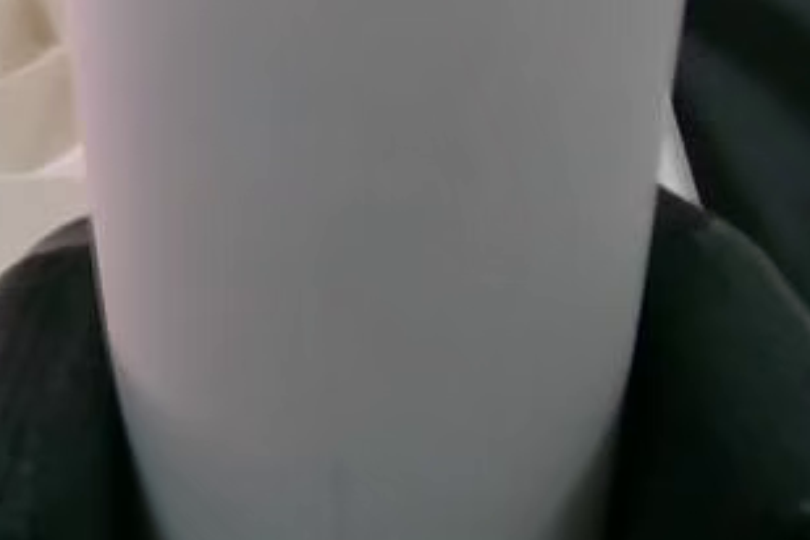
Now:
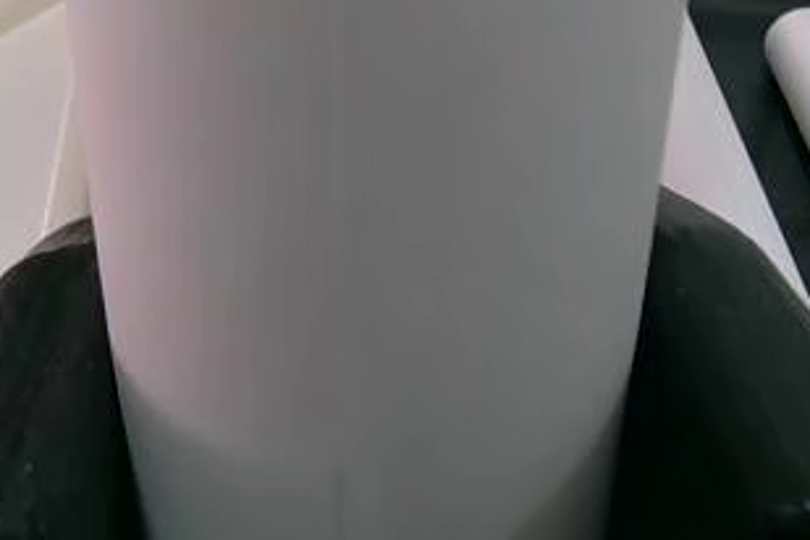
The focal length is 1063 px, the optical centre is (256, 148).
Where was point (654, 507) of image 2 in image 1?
on the gripper
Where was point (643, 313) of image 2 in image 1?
on the gripper
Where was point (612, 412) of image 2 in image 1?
on the gripper
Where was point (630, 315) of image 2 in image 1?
on the gripper
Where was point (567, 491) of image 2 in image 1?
on the gripper
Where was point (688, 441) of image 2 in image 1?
on the gripper
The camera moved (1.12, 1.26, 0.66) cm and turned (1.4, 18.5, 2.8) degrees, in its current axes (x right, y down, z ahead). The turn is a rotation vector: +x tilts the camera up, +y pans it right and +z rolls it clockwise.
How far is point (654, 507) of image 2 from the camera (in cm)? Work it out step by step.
In image 1: it moves with the camera, so can't triangulate
Depth ≈ 6.3 cm
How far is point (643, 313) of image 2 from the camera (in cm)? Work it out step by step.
In image 1: it moves with the camera, so can't triangulate
Depth ≈ 6.7 cm
